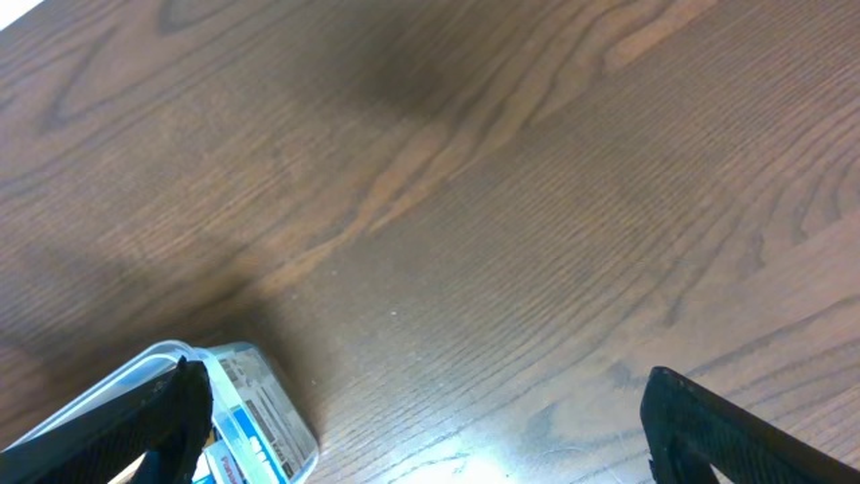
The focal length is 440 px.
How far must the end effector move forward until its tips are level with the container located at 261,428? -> ~5.0 inches.
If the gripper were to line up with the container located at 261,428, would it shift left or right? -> Left.
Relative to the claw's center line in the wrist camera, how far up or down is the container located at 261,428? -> 5.9 inches down.
